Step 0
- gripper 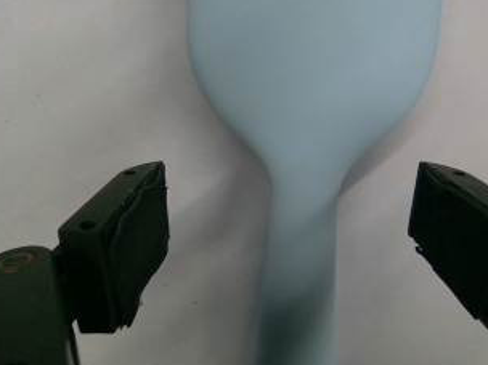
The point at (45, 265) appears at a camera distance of 0.066 m.
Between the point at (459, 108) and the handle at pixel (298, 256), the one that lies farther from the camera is the point at (459, 108).
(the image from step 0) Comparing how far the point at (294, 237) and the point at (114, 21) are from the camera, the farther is the point at (114, 21).
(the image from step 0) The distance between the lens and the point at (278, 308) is 0.103 m.
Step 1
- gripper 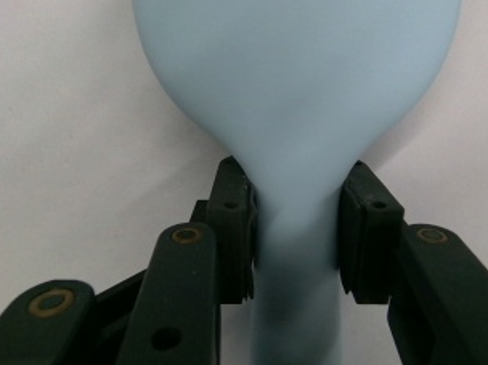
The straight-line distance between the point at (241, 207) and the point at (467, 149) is 0.083 m.
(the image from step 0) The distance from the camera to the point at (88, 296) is 0.070 m.
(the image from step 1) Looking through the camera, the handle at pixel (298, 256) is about 0.079 m away.
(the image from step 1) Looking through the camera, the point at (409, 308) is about 0.066 m away.
